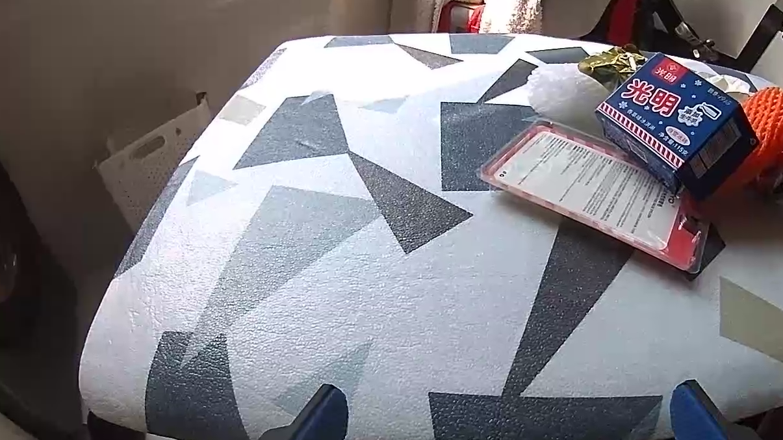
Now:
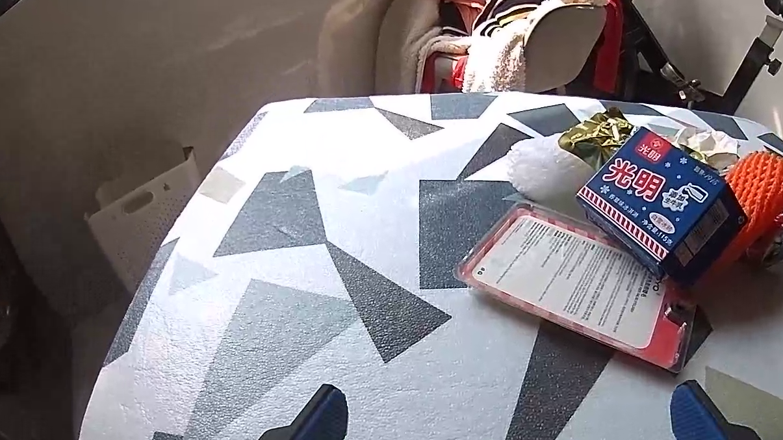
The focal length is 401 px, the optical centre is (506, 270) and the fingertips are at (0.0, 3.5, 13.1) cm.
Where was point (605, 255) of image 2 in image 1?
[622, 169]
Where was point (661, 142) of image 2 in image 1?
[677, 66]
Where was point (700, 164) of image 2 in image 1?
[713, 85]
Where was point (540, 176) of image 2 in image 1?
[559, 97]
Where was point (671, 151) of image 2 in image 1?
[686, 74]
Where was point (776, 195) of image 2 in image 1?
out of view
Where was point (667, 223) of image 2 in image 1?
[682, 136]
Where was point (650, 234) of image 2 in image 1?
[666, 145]
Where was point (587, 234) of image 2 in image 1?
[605, 150]
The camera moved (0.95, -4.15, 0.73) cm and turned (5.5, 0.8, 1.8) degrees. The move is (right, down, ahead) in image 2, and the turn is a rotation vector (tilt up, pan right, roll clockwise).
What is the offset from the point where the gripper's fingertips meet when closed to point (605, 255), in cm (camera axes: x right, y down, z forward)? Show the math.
In image 1: (622, 169)
Lens distortion: too large to triangulate
Estimated depth ~ 30.1 cm
Right of the camera ~ 7.6 cm
Down from the camera ~ -1.2 cm
From the fingertips = (right, down, depth) - fingertips = (7.6, -1.2, 30.1) - (0.0, 3.5, 13.1) = (7.6, -4.7, 17.0) cm
Between the fingers? no
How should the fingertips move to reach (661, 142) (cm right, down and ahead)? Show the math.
In image 1: (677, 66)
Lens distortion: too large to triangulate
Estimated depth ~ 27.1 cm
Right of the camera ~ 11.5 cm
Down from the camera ~ -9.5 cm
From the fingertips = (right, down, depth) - fingertips = (11.5, -9.5, 27.1) - (0.0, 3.5, 13.1) = (11.5, -13.0, 14.0) cm
Between the fingers? no
